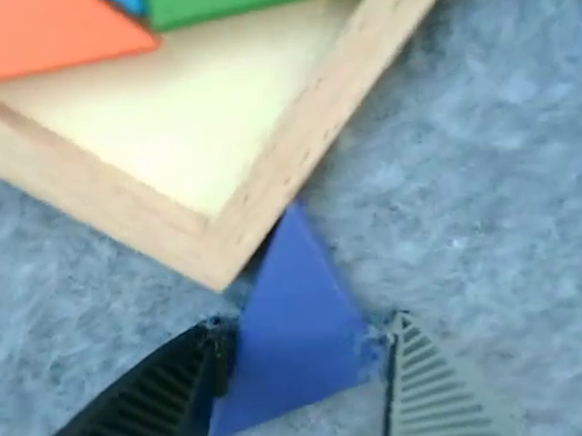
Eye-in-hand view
Operator: Which of point column 362, row 352 or point column 75, row 90 is the shorter distance from the camera?
Robot: point column 75, row 90
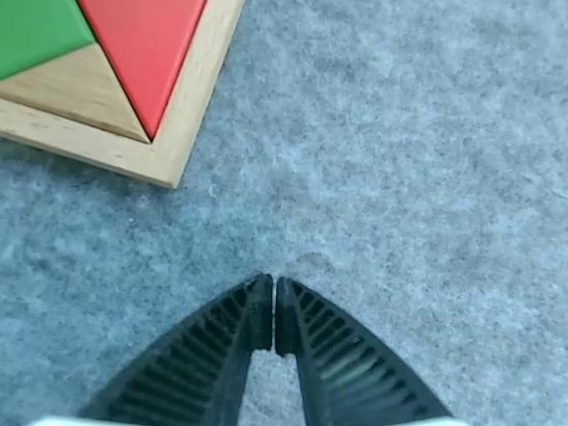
Operator: Which of point column 447, row 422 or point column 126, row 290 is the shorter distance from the camera?
Robot: point column 447, row 422
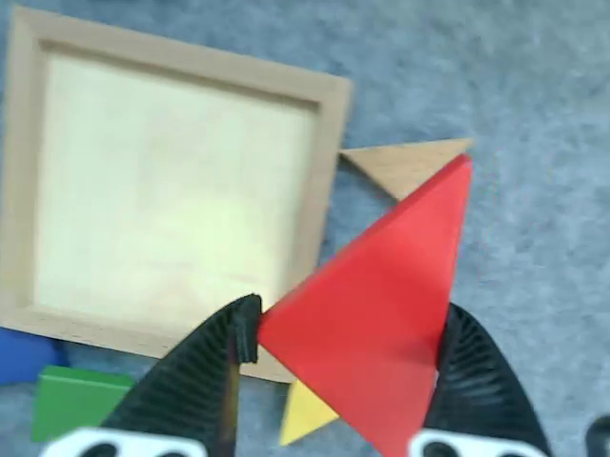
Operator: Which of the red triangle seen at column 382, row 313 or the brown triangle seen at column 406, row 161 is the shorter distance from the camera?
Robot: the red triangle
